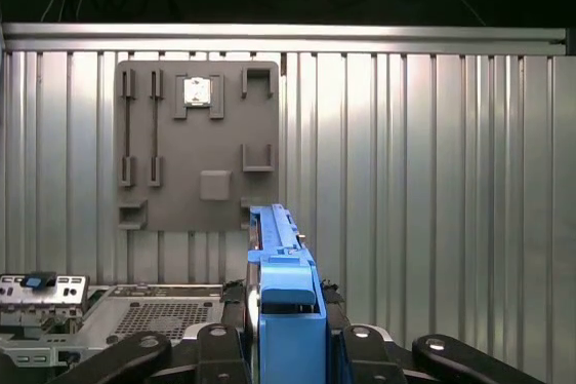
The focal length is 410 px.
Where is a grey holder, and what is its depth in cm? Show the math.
Pixel: (197, 122)
Edges: (196, 62), (196, 230)
Size in pixels = 230 - 62 = 168 px
Actual size: about 21.5 cm
Distance from the camera = focal length * actual size / size in pixels = 410 * 21.5 / 168 = 52.5 cm
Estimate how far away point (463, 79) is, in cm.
53.7
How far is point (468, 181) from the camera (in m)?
0.536
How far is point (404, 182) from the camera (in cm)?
53.4
